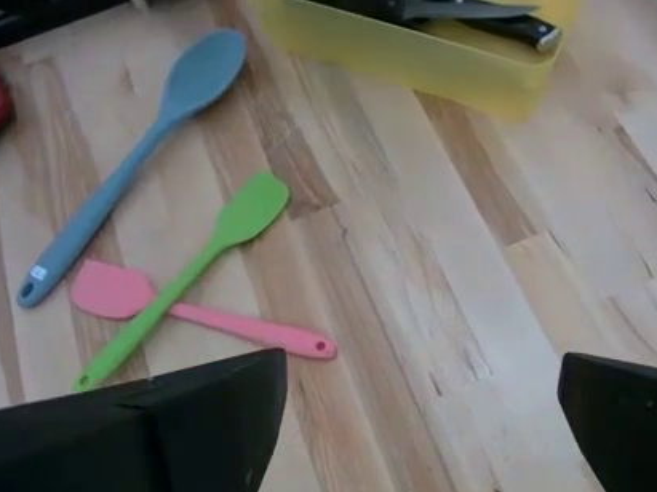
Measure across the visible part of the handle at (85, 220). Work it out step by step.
True span ≈ 17.5 cm
Edge pixels: (22, 305), (160, 121)
Span in pixels = √((160 − 22)² + (305 − 121)²) = 230 px
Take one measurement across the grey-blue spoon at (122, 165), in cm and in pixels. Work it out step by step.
True span ≈ 25.9 cm
Edge pixels: (24, 280), (238, 33)
Span in pixels = √((238 − 24)² + (280 − 33)²) = 327 px
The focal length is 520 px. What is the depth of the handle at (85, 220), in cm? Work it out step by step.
Depth = focal length × true span / span in pixels = 520 × 17.5 / 230 = 39.6 cm
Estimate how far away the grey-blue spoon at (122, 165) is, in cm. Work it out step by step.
Depth = focal length × true span / span in pixels = 520 × 25.9 / 327 = 41.2 cm
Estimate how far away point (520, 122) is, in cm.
40.7
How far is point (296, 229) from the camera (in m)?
0.391
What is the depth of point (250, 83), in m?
0.443
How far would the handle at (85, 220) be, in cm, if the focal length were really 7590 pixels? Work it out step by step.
Depth = focal length × true span / span in pixels = 7590 × 17.5 / 230 = 577.5 cm
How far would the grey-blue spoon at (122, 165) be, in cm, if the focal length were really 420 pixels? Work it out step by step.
Depth = focal length × true span / span in pixels = 420 × 25.9 / 327 = 33.3 cm
